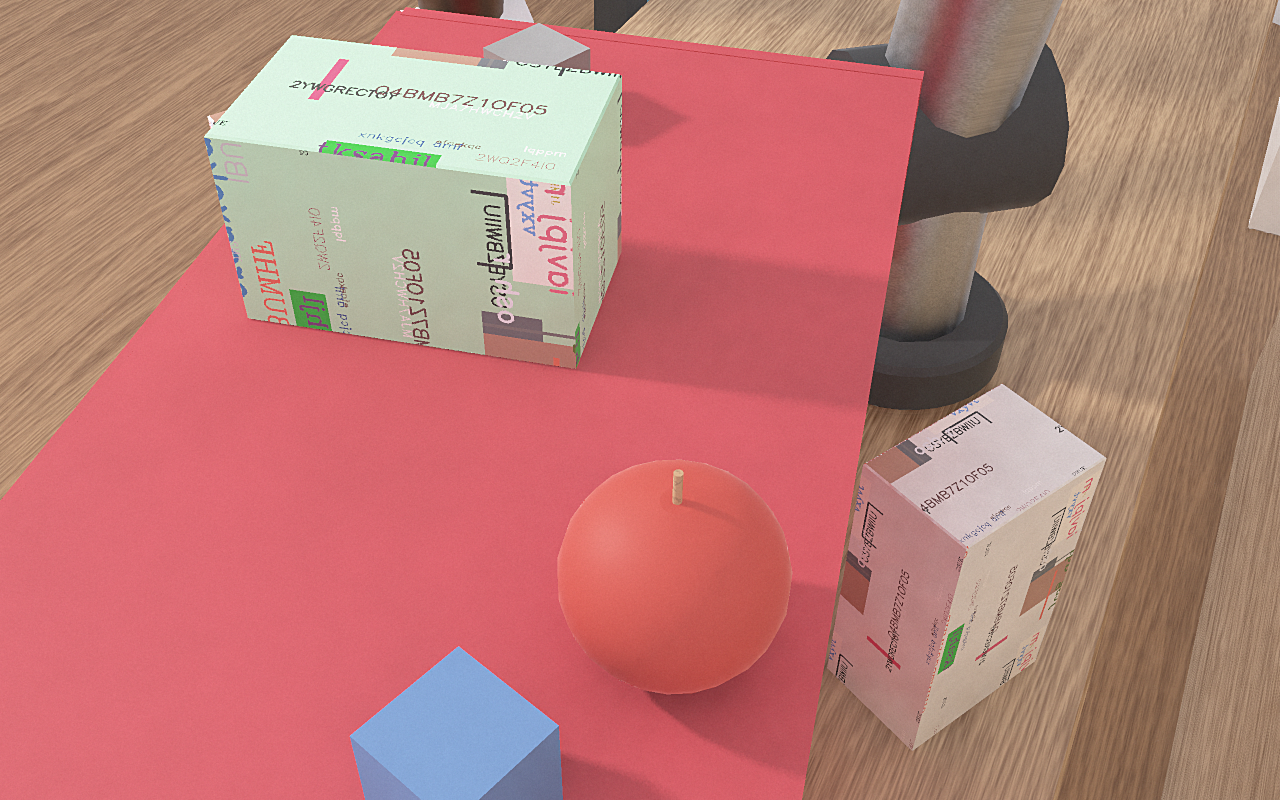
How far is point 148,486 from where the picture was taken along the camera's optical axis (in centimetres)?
41.3

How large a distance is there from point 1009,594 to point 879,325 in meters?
0.197

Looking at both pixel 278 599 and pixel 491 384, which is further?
pixel 491 384

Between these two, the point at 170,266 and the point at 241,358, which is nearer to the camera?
the point at 241,358

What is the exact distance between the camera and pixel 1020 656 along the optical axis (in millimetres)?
670

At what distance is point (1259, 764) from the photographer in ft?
3.455

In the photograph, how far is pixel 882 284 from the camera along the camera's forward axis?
49.2 centimetres

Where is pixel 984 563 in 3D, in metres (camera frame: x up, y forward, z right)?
(-0.070, 0.569, 0.147)

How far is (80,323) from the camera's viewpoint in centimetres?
212.5

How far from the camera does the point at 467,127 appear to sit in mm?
426

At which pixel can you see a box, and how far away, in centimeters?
(958, 560), 55.5 centimeters

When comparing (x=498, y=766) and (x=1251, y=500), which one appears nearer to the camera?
(x=498, y=766)

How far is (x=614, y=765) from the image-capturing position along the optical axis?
342mm

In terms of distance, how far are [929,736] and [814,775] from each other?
0.062 metres

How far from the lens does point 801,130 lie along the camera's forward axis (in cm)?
57.0

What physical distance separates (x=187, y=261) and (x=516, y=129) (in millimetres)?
1967

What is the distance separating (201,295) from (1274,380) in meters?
1.617

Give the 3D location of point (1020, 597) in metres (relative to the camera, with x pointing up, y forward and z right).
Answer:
(-0.092, 0.621, 0.178)
